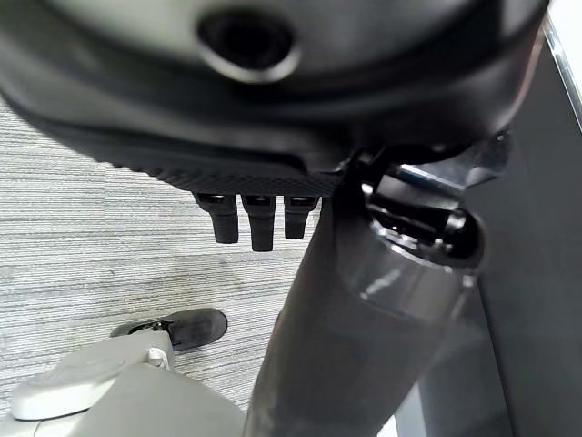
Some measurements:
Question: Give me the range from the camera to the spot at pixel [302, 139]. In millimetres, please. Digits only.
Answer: 59

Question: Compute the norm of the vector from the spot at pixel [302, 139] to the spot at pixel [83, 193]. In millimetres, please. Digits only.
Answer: 584

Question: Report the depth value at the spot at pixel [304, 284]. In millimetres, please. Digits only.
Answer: 78

